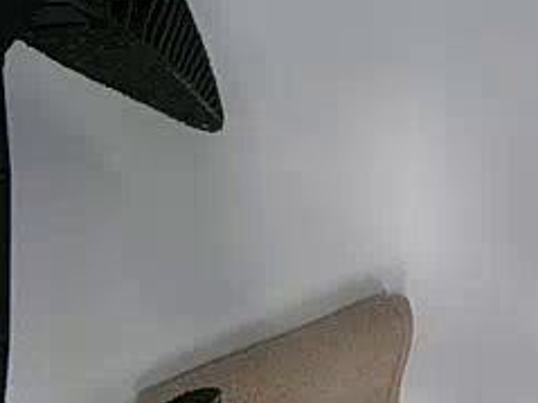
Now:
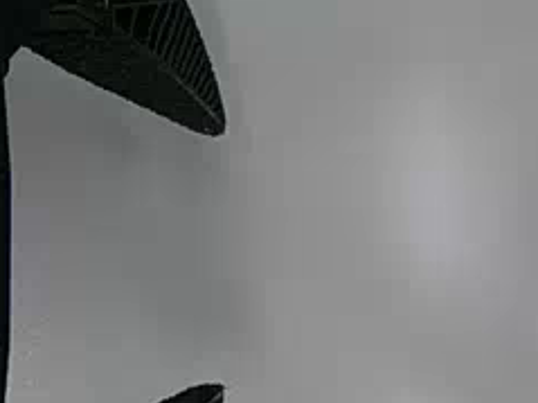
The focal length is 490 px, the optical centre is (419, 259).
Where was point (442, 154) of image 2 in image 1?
[355, 184]
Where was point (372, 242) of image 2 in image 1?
[287, 274]
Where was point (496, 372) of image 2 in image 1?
[443, 389]
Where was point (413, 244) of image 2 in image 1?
[333, 273]
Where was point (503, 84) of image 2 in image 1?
[416, 112]
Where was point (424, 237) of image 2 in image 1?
[345, 266]
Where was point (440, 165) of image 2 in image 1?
[354, 195]
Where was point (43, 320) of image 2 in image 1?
out of view
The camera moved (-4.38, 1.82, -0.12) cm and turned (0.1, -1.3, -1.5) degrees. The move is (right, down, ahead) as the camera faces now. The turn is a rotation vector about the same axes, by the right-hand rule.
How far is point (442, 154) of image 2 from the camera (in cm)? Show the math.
Same point in image 1: (355, 184)
Lens distortion: small
Without the rotation = (355, 184) rotated by (-0.1, 1.3, 1.5) degrees = (368, 184)
Disparity in x = 368 − 442 = -74 px
Pixels from centre = 368 − 419 = -51 px
Depth = (focal length × move right − pixels from centre × move ahead) ÷ disparity = (490 × (-4.38) − (-51) × (-0.12)) ÷ (-74) = (-2146.2 − 6.12) ÷ (-74) = -2152.32 ÷ (-74) = 29.1 cm
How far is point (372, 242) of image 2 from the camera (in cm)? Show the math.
Same point in image 1: (287, 274)
Lens distortion: small
Without the rotation = (287, 274) rotated by (-0.1, 1.3, 1.5) degrees = (298, 271)
Disparity in x = 298 − 372 = -74 px
Pixels from centre = 298 − 419 = -121 px
Depth = (focal length × move right − pixels from centre × move ahead) ÷ disparity = (490 × (-4.38) − (-121) × (-0.12)) ÷ (-74) = (-2146.2 − 14.52) ÷ (-74) = -2160.72 ÷ (-74) = 29.2 cm
